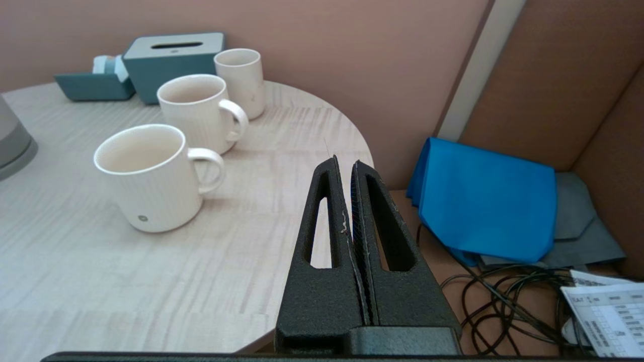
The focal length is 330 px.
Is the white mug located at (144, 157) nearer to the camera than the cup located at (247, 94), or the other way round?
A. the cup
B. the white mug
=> B
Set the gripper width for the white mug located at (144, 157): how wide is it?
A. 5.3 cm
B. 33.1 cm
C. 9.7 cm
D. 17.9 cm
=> C
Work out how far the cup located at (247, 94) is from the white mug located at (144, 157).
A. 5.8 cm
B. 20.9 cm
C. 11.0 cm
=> B
